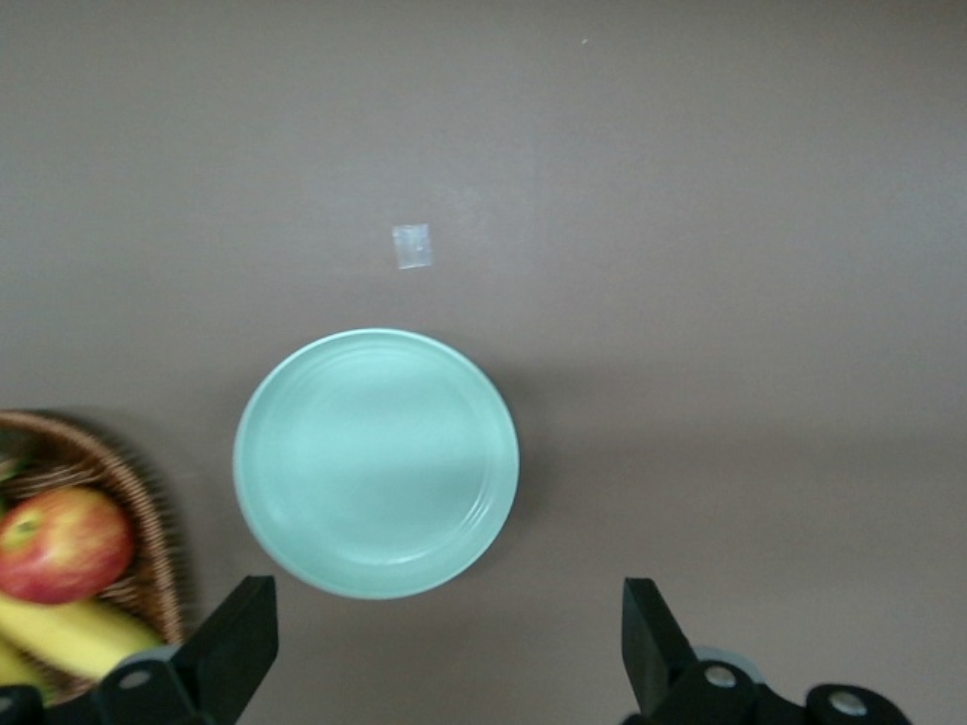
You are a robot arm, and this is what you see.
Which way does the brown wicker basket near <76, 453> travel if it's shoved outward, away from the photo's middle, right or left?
Left.
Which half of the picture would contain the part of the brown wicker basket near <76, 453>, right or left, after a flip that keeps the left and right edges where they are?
Left.
